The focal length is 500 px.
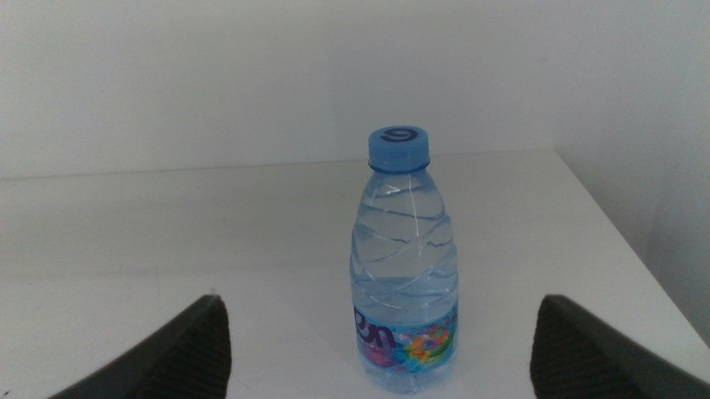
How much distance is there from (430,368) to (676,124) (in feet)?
1.63

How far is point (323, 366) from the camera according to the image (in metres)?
0.34

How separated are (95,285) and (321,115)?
0.32 m

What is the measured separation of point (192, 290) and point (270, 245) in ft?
0.28

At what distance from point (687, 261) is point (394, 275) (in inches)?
19.16

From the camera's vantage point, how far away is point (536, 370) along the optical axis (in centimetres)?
11.7

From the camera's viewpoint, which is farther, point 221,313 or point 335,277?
point 335,277

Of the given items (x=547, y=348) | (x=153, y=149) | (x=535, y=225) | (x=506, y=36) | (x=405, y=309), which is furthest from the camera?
(x=153, y=149)

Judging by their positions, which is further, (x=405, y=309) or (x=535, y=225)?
(x=535, y=225)

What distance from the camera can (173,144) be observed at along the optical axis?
0.65 meters

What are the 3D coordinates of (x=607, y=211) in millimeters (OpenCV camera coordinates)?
(339, 17, 678)

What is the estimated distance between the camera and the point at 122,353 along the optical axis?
36.5 cm

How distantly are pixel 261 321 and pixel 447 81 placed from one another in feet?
1.20

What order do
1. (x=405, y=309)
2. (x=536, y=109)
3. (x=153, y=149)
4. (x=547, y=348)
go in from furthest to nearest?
(x=153, y=149) > (x=536, y=109) > (x=405, y=309) > (x=547, y=348)

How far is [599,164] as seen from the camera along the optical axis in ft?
2.12

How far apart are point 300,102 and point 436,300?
39.8 cm

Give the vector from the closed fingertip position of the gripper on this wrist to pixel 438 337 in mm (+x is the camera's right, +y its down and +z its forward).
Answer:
(41, 48, 171)

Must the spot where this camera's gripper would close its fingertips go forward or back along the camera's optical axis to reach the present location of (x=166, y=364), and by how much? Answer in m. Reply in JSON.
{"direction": "back", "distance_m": 0.033}

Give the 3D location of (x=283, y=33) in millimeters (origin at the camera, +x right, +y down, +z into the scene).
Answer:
(-82, -189, 578)

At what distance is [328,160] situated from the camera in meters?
0.66

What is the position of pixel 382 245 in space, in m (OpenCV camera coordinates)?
(0.014, 0.025, 0.267)

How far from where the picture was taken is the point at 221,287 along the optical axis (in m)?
0.43

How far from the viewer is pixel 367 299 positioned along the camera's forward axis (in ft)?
0.94

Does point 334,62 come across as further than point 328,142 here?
No

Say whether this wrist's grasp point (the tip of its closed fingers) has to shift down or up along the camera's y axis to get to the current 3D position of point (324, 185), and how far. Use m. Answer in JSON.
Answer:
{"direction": "up", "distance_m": 0.047}

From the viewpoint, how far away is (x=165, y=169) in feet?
2.20

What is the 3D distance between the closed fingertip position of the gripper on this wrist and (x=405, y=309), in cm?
16.5
